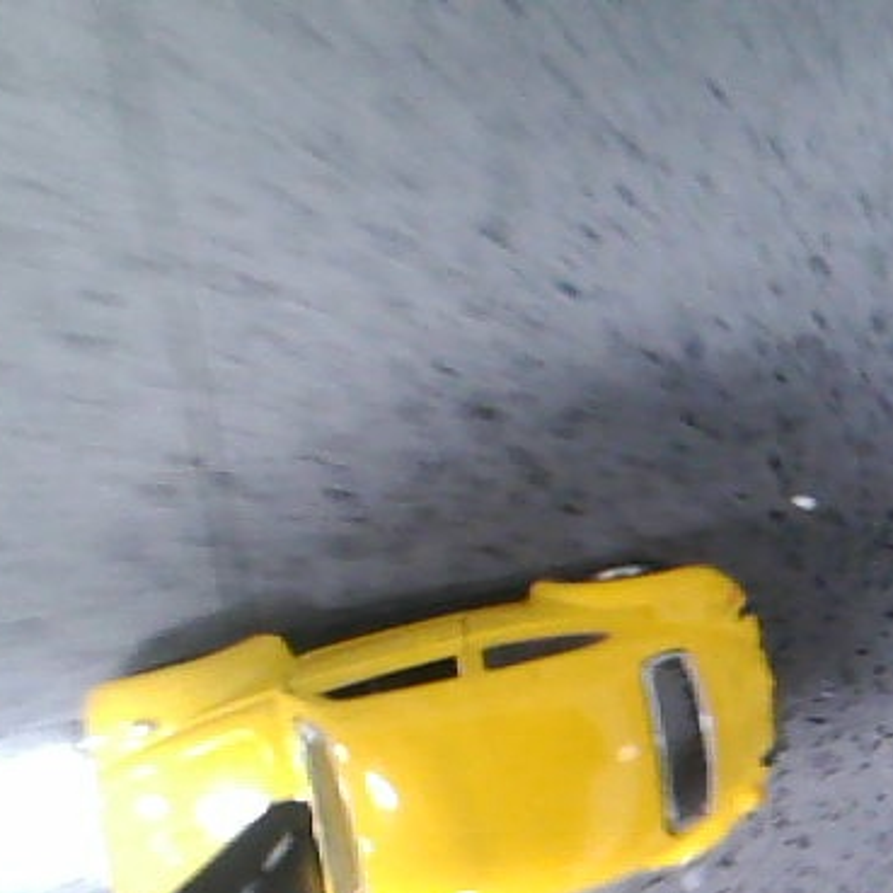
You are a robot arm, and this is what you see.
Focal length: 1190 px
<question>From the tips of the fingers, how far is it to the yellow beetle @ x=494, y=761 in centimetres? Round it.</question>
<answer>Looks like 5cm.</answer>
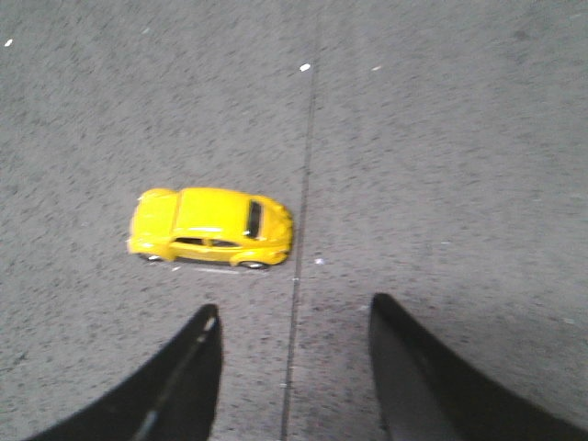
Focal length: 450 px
<question>From the tips of the fingers, how far is it to the yellow beetle @ x=233, y=227 in centimetres? Round it.</question>
<answer>Looks like 17cm.</answer>
